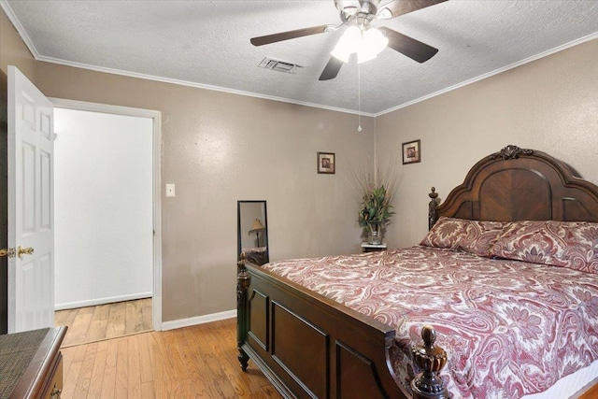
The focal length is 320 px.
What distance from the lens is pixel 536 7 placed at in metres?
2.06

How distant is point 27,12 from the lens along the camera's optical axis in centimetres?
209

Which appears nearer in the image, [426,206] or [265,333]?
[265,333]

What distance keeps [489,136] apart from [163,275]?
3.48 meters

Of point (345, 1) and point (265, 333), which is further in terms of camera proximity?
point (265, 333)

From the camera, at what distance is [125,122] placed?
412cm

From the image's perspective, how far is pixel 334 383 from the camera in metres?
1.43

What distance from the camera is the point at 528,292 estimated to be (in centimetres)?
157

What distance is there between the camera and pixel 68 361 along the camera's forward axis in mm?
2535

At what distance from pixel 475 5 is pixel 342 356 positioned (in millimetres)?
2216

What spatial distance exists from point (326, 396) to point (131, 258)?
351cm

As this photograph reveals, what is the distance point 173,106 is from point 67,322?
2505mm

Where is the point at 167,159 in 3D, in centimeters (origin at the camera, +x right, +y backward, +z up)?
(-131, -321, 40)

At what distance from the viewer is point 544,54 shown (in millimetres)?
2711

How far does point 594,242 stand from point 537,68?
155 cm

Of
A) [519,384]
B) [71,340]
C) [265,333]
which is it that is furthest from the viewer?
[71,340]

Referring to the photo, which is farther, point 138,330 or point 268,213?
point 268,213

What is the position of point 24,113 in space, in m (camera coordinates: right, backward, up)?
(-1.72, -2.03, 0.54)

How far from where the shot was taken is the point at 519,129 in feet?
9.61

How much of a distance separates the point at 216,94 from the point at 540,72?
303 centimetres

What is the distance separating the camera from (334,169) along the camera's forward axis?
419cm

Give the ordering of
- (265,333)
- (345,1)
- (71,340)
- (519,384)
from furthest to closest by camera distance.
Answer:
(71,340), (265,333), (345,1), (519,384)

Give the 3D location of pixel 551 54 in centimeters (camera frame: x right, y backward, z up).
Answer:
(210, -268, 120)
